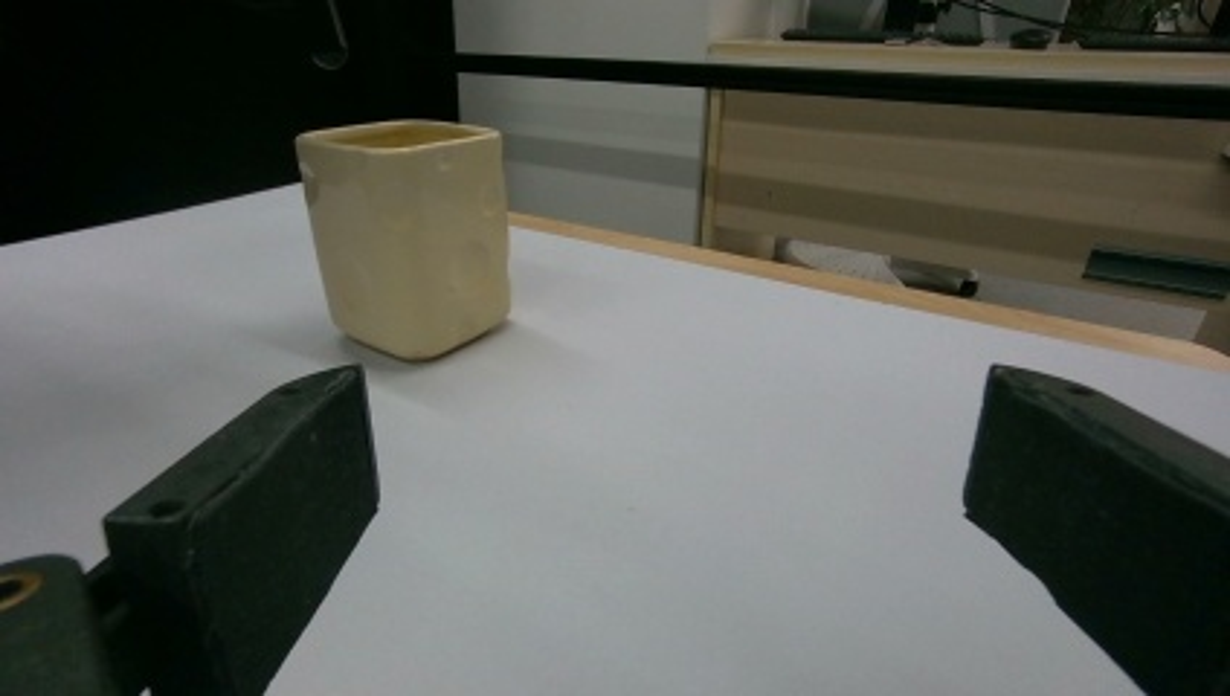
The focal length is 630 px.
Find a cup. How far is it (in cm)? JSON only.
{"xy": [404, 178], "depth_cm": 28.0}
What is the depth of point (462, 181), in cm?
30.3
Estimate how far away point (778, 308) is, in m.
0.398
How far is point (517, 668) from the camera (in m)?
0.174
